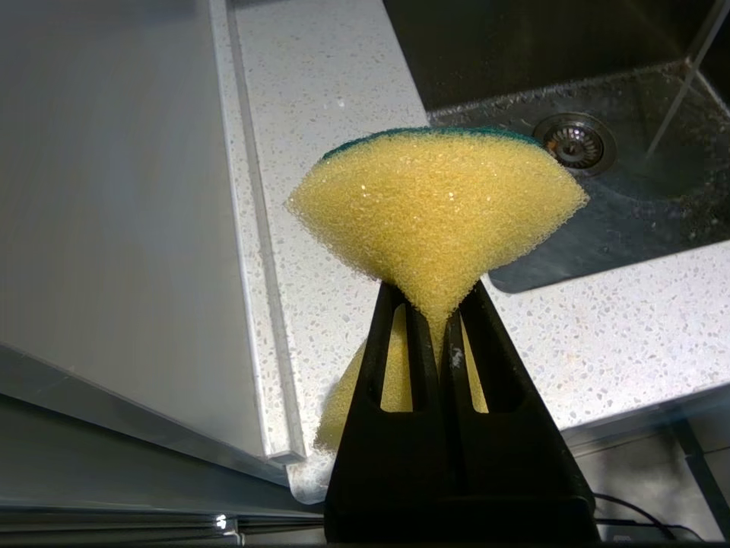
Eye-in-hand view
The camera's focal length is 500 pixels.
The camera sees the surface at [608, 292] at a depth of 350 mm.
The surface at [541, 311] lies at roughly 348 mm from the camera.
The depth of the surface at [502, 115] is 735 mm.
Of the surface at [672, 249] and the surface at [235, 41], the camera is closer to the surface at [235, 41].
By my estimate, the surface at [525, 88] is 742 mm from the camera.
The estimated depth of the surface at [370, 107] from the camera is 470 mm.
As the crow flies, the surface at [541, 311] to the surface at [525, 88] is 514 mm.
